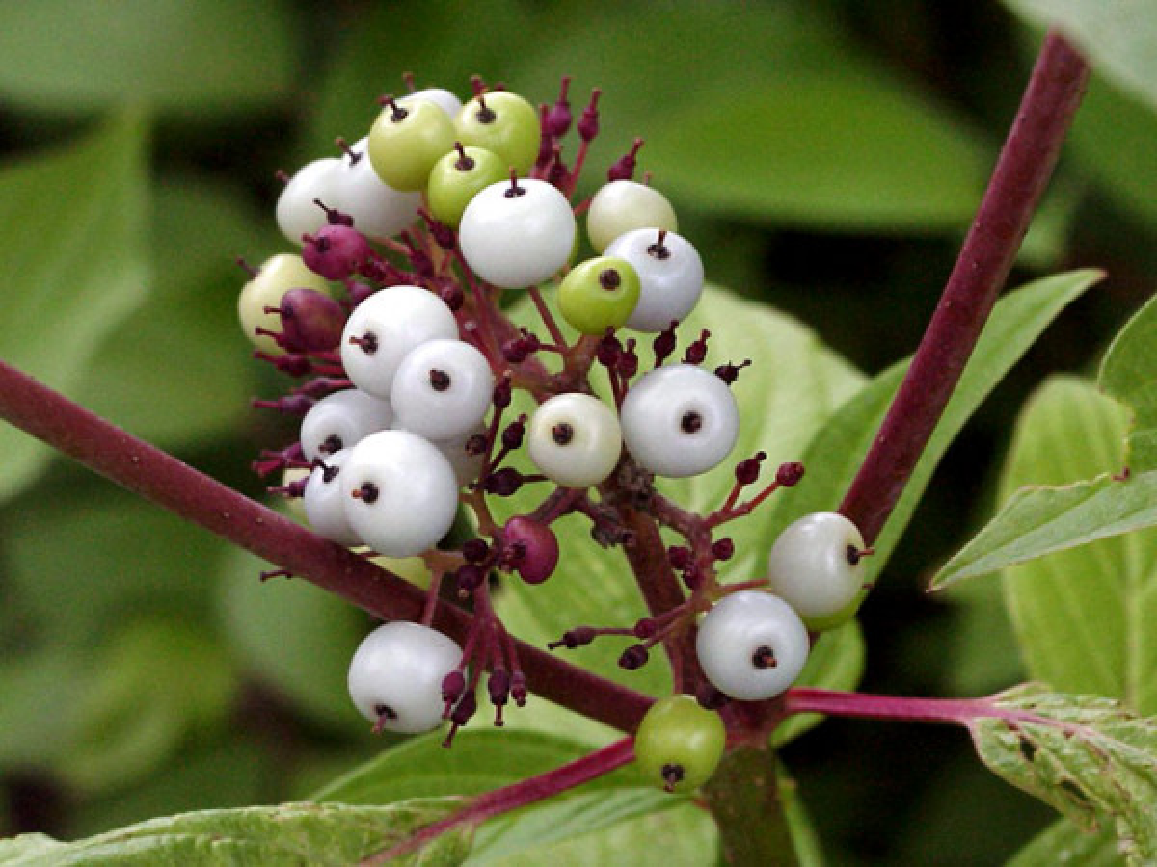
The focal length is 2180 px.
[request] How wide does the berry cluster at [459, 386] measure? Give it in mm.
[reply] approximately 29 millimeters
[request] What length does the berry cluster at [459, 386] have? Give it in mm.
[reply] approximately 44 millimeters
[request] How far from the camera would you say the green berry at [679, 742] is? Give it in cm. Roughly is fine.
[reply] approximately 14 centimeters
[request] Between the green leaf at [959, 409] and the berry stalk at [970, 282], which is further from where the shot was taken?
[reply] the green leaf
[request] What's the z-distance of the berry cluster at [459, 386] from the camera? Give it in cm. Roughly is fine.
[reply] approximately 13 centimeters
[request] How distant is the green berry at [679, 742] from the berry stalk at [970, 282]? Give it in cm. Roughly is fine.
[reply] approximately 3 centimeters
